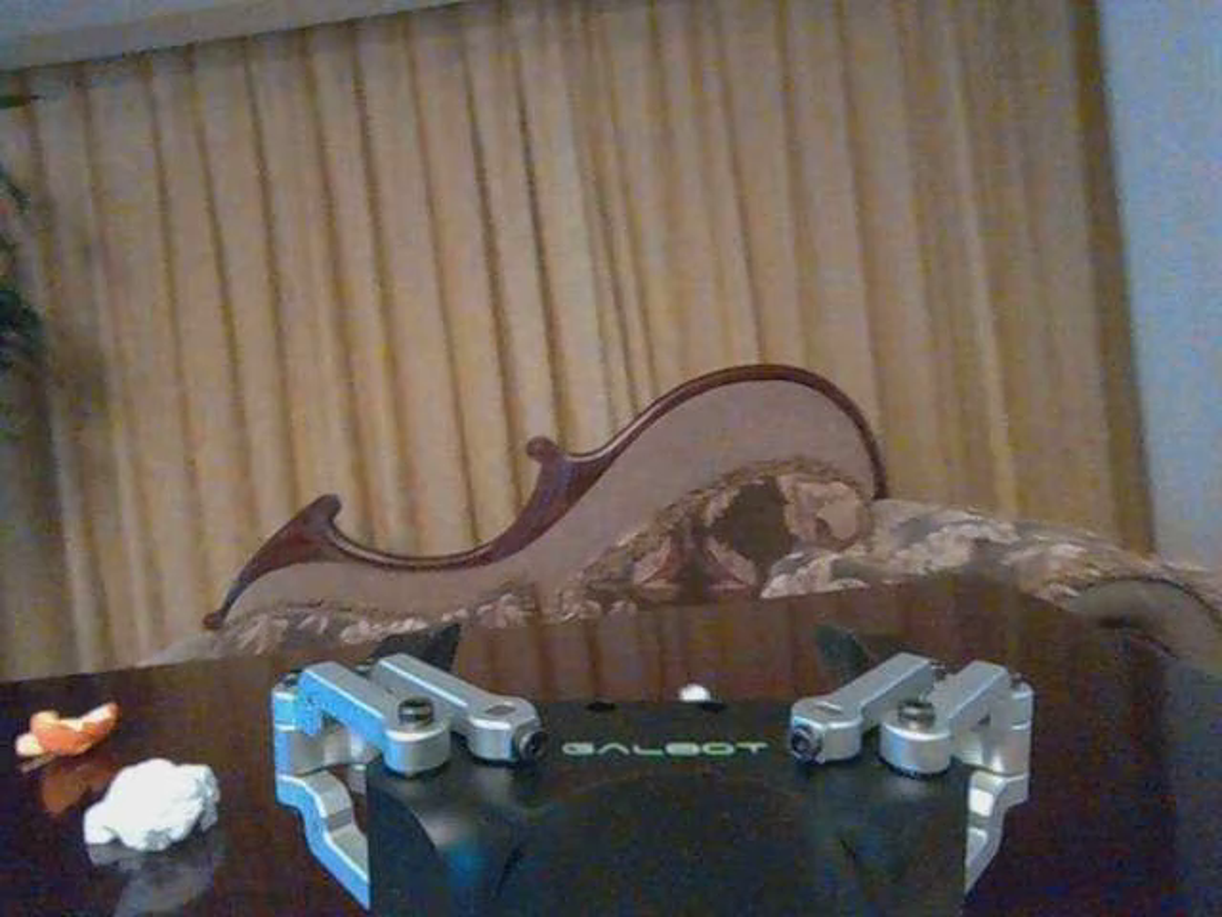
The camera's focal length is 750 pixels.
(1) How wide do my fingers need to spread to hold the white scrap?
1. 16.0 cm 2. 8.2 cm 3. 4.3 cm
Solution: 3
